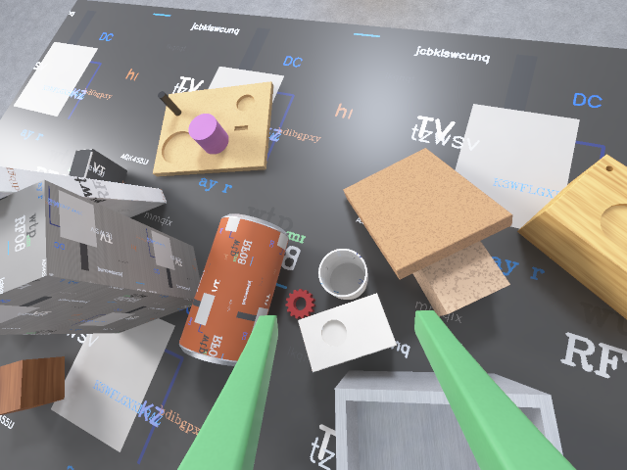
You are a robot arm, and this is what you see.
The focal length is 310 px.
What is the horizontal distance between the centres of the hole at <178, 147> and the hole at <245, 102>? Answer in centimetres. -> ~9.8cm
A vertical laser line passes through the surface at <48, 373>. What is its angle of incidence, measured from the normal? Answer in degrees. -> ~90 deg
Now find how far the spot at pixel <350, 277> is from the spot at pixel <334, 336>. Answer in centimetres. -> ~7.8cm
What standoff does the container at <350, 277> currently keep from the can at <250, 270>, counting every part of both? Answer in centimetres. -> ~4.0cm
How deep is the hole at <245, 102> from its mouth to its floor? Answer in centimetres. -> ~0.4cm
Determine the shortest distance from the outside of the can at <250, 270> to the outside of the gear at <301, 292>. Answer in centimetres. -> ~1.4cm
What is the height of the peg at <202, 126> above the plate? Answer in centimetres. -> ~3.0cm
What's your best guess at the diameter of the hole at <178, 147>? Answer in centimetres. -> ~4.5cm
